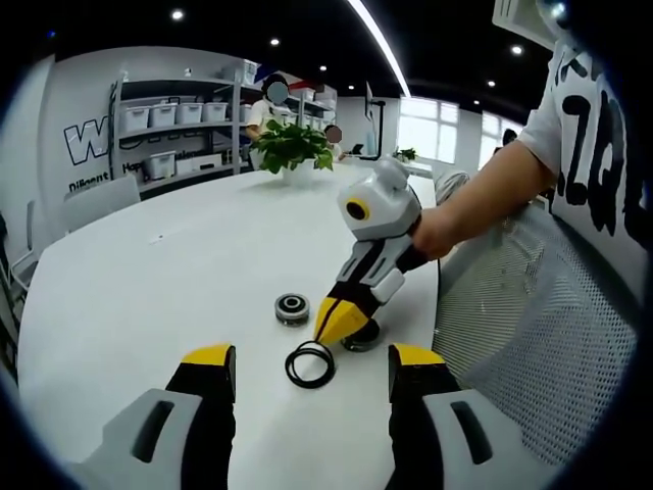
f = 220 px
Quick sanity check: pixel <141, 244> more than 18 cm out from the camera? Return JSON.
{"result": true}

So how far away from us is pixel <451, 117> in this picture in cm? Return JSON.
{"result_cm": 384}

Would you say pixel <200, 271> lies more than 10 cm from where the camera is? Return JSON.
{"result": true}

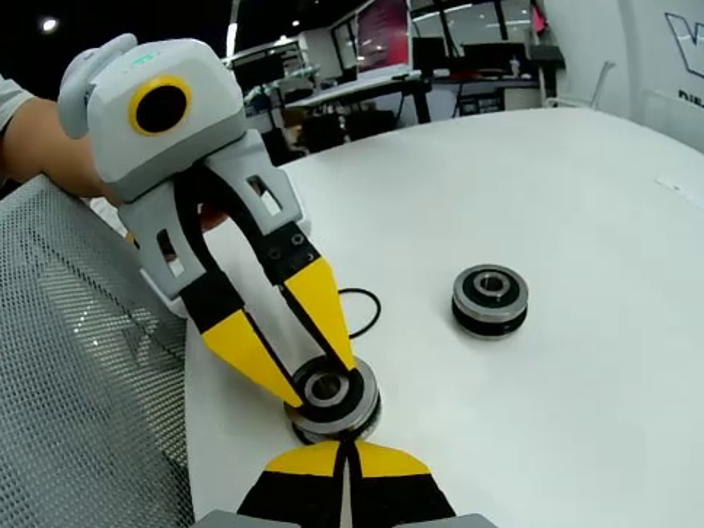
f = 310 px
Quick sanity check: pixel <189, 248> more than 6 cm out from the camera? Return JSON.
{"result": true}

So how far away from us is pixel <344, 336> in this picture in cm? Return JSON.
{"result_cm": 12}

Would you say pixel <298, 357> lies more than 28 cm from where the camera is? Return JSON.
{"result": false}

